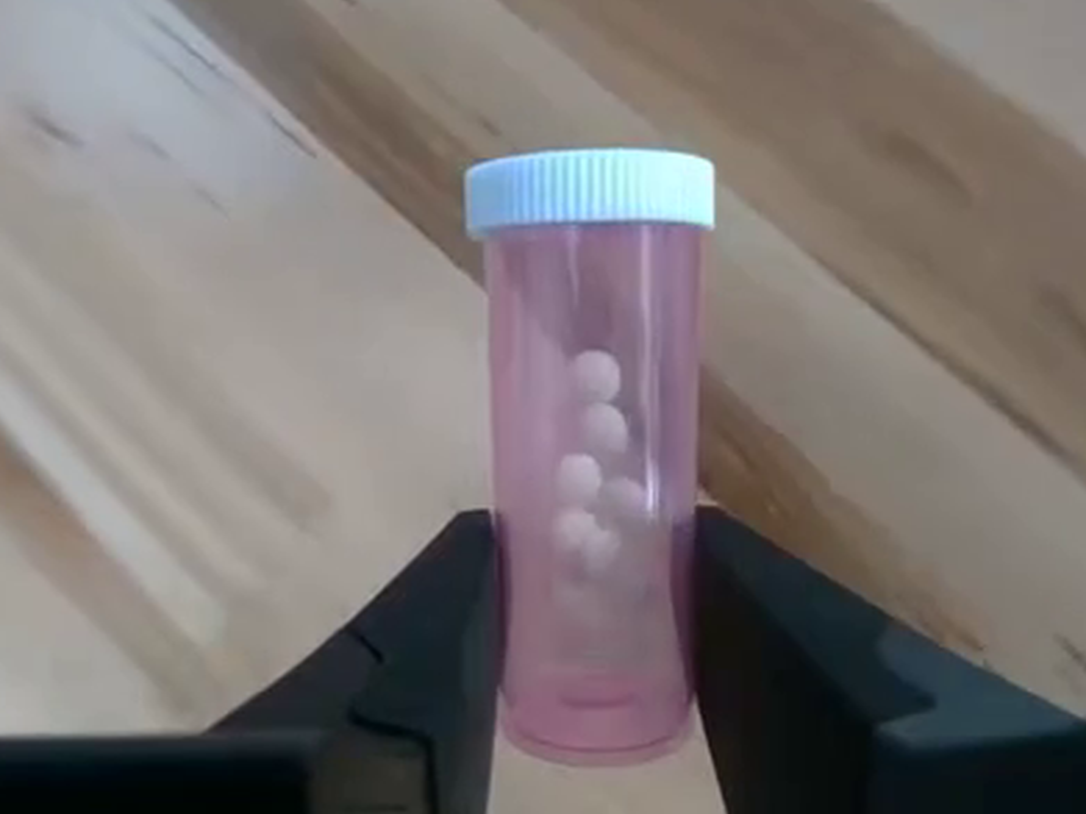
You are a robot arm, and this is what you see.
Work out how far the pink medicine bottle is from the camera's viewpoint. Give it in millimetres. Just the number.
91

Before I do anything, I need to know how wide the pink medicine bottle is. Give it in millimetres. Just the number.
21

Need to know how long the pink medicine bottle is before moving on. Give it in millimetres. Just the number.
63

